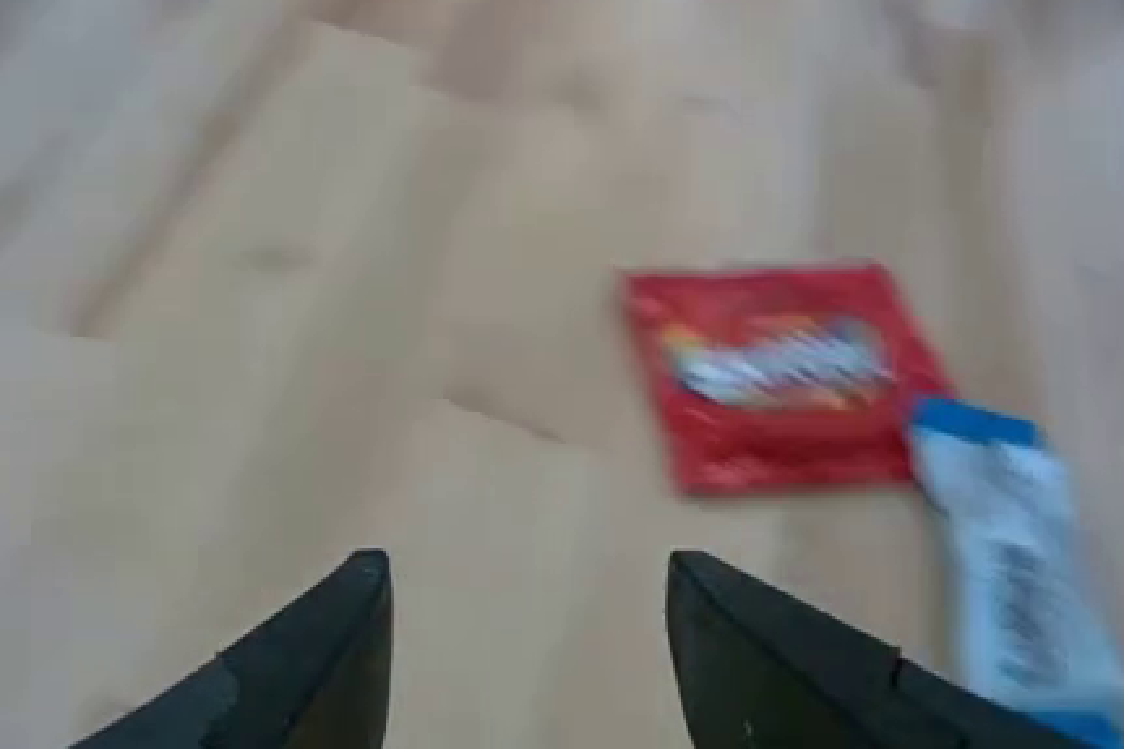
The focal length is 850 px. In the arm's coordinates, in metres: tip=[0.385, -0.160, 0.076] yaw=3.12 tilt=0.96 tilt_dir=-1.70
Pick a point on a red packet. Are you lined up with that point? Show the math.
Red packet: at (788, 361)
Where the gripper would land, going straight down: (450, 745)
Error right in the image ≈ 0.090 m
Error up in the image ≈ 0.099 m
Image right, in the arm's axes = (cos(yaw), sin(yaw)) = (cos(3.12), sin(3.12)) = (-1.000, 0.022)
Image up, in the arm's axes = (-sin(yaw), cos(yaw)) = (-0.022, -1.000)
Move = error right × image right + error up × image up = 0.090 × (-1.000, 0.022) + 0.099 × (-0.022, -1.000) = (-0.092, -0.097) m
Goal = tip + move = (0.385, -0.160) + (-0.092, -0.097) = (0.293, -0.257) m
Length of the move = √((-0.092)² + (-0.097)²) = 0.134 m
Lined up (within 0.02 m)? 0.134 ≥ 0.02, so no
